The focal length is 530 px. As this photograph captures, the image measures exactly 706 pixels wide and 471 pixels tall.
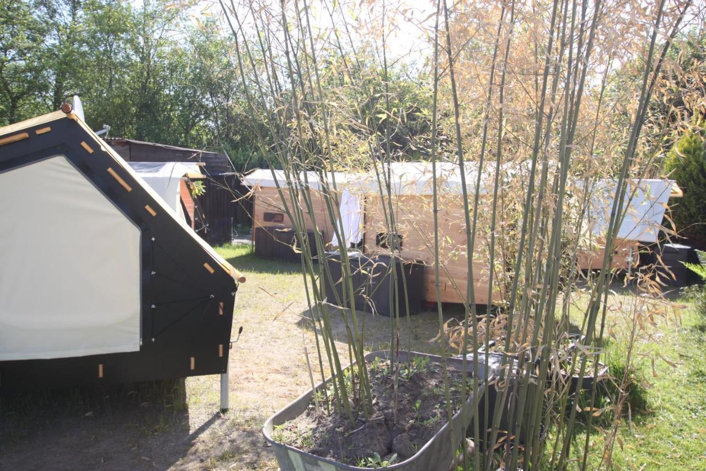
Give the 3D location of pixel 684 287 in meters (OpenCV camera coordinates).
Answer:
(5.29, 0.83, 8.53)

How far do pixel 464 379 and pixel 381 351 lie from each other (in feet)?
3.39

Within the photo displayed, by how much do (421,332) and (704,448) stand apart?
3.75 metres

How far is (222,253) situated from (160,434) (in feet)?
30.3

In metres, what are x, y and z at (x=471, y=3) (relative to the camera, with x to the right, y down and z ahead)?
(0.45, -0.87, 2.01)

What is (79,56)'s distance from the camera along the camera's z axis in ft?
88.7

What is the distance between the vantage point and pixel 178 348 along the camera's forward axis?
13.1 ft

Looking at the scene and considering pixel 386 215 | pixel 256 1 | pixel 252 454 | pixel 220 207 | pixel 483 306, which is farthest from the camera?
pixel 220 207

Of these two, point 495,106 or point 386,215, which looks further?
point 386,215

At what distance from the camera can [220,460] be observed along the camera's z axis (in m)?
3.80

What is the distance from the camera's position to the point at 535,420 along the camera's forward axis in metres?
2.24

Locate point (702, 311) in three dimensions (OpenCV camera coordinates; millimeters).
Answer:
(4140, 900, 6320)

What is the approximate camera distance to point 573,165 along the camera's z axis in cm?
253

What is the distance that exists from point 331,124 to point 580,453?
111 inches

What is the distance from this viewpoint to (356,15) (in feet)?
7.78

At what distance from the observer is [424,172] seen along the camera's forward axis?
8.55ft

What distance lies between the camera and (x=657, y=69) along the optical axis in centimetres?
209

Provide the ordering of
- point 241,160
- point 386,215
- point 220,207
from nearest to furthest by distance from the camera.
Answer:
point 386,215 → point 220,207 → point 241,160

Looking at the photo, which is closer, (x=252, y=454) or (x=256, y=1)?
(x=256, y=1)

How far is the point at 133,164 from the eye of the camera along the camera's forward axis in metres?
11.8

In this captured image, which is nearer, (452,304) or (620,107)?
(620,107)

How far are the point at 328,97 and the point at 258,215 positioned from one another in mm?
10801

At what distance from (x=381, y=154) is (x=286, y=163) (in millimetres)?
459
